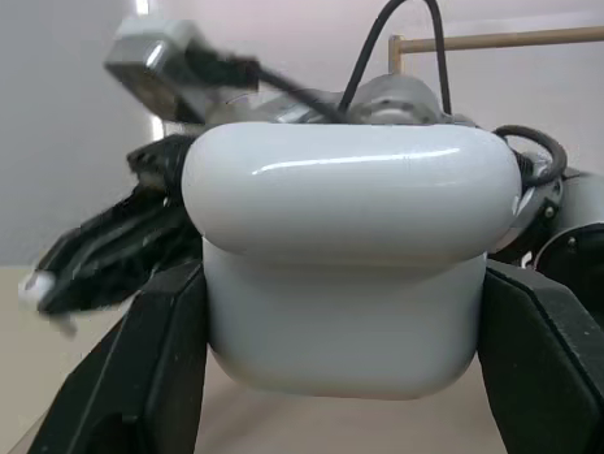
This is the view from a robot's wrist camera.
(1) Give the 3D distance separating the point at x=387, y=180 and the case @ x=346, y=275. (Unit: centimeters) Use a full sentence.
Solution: The segment joining the point at x=387, y=180 and the case @ x=346, y=275 has a length of 2cm.
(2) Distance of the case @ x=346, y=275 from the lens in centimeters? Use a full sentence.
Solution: The distance between the lens and the case @ x=346, y=275 is 9cm.
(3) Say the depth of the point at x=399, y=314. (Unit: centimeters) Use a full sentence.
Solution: The camera sees the point at x=399, y=314 at a depth of 9cm.
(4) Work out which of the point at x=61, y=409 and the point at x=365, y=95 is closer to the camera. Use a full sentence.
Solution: Between the point at x=61, y=409 and the point at x=365, y=95, the one more in the foreground is the point at x=61, y=409.
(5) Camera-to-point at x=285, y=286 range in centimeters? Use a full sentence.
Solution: The camera is separated from the point at x=285, y=286 by 9cm.
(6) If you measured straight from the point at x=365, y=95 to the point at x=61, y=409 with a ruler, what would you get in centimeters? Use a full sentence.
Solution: The point at x=365, y=95 and the point at x=61, y=409 are 24cm apart.
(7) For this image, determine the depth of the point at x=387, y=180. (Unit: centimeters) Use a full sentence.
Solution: From where the picture was taken, the point at x=387, y=180 is about 8cm away.
